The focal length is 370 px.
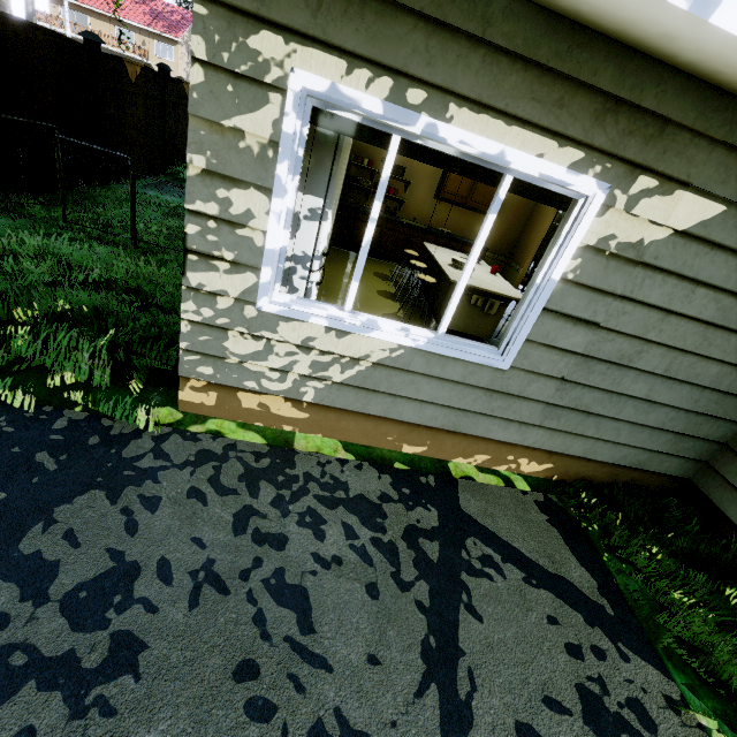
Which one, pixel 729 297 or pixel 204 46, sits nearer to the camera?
pixel 204 46

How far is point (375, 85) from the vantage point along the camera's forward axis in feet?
6.53

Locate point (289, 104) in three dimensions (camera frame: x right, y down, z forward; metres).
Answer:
(-0.43, -1.44, 2.01)

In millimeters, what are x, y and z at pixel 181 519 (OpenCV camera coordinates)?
(-1154, 934, 2273)

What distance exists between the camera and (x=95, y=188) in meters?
7.39

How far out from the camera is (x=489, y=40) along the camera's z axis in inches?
75.1

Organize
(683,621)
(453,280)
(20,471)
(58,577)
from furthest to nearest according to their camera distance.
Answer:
(453,280) > (683,621) > (20,471) > (58,577)

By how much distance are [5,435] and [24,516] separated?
27.4 inches

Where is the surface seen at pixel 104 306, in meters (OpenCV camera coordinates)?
(-2.63, -0.61, 3.67)

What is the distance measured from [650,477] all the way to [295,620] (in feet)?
12.3

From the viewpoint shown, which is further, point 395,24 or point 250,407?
point 250,407

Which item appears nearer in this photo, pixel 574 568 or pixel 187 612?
pixel 187 612

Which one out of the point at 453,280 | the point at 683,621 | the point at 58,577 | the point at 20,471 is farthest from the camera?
the point at 453,280

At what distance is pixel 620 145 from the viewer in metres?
2.19

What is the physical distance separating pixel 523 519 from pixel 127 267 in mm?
5187

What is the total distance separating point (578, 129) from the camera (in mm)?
2135

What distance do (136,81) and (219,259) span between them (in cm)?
905

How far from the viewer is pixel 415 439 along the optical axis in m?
3.36

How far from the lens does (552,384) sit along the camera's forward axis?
122 inches

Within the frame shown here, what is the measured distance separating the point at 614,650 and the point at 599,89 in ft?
11.2

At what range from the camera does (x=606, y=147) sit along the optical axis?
2.19 m

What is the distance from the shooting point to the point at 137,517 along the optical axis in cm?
221

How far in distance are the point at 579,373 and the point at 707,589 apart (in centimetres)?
198
